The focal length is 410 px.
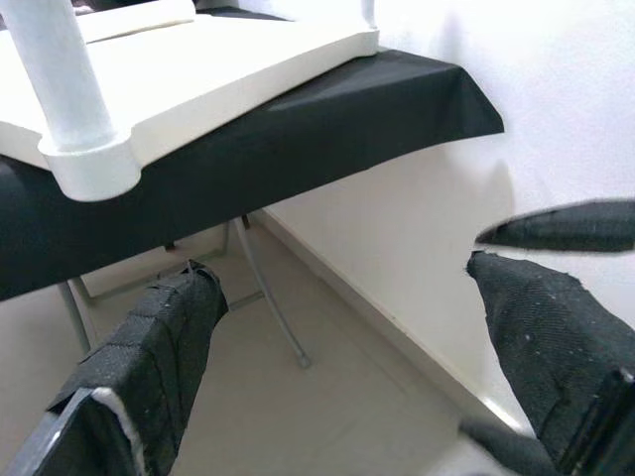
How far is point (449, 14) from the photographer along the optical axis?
0.594 m

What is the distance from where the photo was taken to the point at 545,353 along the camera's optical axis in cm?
7.5

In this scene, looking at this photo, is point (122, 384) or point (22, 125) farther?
point (22, 125)

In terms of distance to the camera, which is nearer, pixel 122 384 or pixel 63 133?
pixel 122 384

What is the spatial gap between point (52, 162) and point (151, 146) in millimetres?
69

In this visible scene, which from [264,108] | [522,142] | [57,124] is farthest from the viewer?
[522,142]

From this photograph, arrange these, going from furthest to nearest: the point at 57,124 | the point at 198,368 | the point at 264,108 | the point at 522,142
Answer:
the point at 522,142 → the point at 264,108 → the point at 57,124 → the point at 198,368

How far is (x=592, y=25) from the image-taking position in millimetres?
453

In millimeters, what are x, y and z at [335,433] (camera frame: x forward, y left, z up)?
(893, -29, -430)

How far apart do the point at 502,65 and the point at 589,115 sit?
135 mm

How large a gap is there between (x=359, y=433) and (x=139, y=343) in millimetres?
931

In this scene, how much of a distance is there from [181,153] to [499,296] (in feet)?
1.165

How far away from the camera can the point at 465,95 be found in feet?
1.892

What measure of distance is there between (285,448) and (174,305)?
90.0 centimetres

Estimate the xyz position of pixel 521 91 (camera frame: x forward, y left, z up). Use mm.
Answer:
(547, -268, 198)

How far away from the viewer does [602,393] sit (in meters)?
0.062

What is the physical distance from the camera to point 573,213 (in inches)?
5.98

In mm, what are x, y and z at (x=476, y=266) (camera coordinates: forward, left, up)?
(105, -40, -7)

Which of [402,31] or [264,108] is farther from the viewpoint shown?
[402,31]

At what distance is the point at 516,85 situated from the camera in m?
0.551

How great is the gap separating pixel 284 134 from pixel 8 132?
0.805 feet

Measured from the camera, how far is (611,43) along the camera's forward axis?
1.462 ft

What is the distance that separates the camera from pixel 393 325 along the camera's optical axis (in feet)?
3.391
